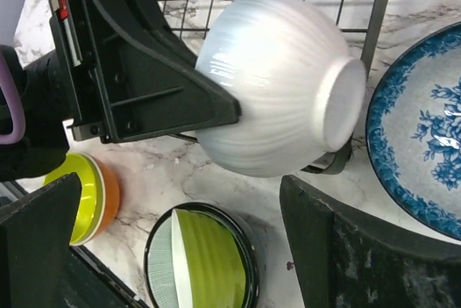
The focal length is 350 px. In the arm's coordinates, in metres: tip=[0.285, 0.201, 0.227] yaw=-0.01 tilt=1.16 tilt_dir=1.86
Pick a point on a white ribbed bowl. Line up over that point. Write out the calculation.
White ribbed bowl: at (273, 51)
Going straight down, the gripper lands at: (314, 193)
Offset right in the picture: about 0.033 m (measured parallel to the ground, though from here the point appears left of the landing spot)
Offset up in the picture: about 0.066 m
Picture right, in the arm's axes = (cos(yaw), sin(yaw)) = (cos(-0.01), sin(-0.01)) = (1.000, -0.010)
Picture up, in the arm's axes = (-sin(yaw), cos(yaw)) = (0.010, 1.000)
Move = offset right * picture right + offset up * picture up = 0.033 * (1.000, -0.010) + 0.066 * (0.010, 1.000) = (0.034, 0.066) m
New position = tip + move = (0.285, 0.201) + (0.034, 0.066) = (0.319, 0.267) m
Length of the move = sqrt(0.034^2 + 0.066^2) = 0.074 m
Already lined up (within 0.02 m)? 0.074 >= 0.02, so no
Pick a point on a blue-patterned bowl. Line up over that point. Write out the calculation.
Blue-patterned bowl: at (417, 126)
Going straight down, the gripper lands at: (314, 193)
Offset right in the picture: about 0.090 m
Offset up in the picture: about 0.040 m
Picture right, in the arm's axes = (cos(yaw), sin(yaw)) = (cos(-0.01), sin(-0.01)) = (1.000, -0.010)
Picture up, in the arm's axes = (-sin(yaw), cos(yaw)) = (0.010, 1.000)
Move = offset right * picture right + offset up * picture up = 0.090 * (1.000, -0.010) + 0.040 * (0.010, 1.000) = (0.090, 0.039) m
New position = tip + move = (0.285, 0.201) + (0.090, 0.039) = (0.375, 0.240) m
Length of the move = sqrt(0.090^2 + 0.039^2) = 0.098 m
Already lined up (within 0.02 m)? 0.098 >= 0.02, so no
